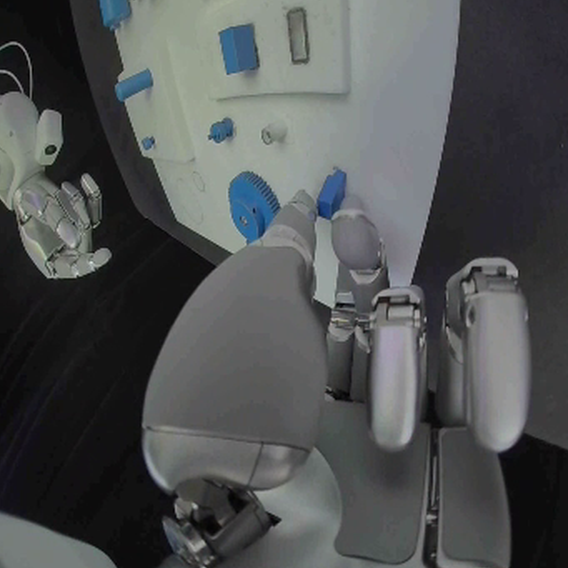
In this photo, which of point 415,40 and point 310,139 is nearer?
point 415,40

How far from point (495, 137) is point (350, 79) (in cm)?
7.8

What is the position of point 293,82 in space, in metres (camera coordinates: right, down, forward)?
(0.004, -0.093, 0.111)

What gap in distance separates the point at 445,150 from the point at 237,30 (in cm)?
12.6

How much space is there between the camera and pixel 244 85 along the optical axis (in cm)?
13.3

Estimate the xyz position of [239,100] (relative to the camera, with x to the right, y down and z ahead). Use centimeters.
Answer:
(-3.8, -11.2, 15.3)

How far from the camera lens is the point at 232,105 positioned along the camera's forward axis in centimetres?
16.0

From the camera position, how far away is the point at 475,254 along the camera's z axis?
0.343ft

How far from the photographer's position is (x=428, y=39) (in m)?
0.063

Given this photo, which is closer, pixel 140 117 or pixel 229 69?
pixel 229 69

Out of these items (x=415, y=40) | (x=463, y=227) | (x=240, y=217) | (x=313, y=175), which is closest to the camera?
(x=415, y=40)

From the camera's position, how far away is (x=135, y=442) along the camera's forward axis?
571 millimetres

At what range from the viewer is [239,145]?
0.603ft

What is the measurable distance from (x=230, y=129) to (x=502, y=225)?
0.202 meters

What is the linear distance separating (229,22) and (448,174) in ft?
0.508

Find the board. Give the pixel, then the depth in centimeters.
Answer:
(392, 35), 7.2 centimeters

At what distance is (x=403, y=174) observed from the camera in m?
0.110

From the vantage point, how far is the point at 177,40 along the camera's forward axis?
0.148 m
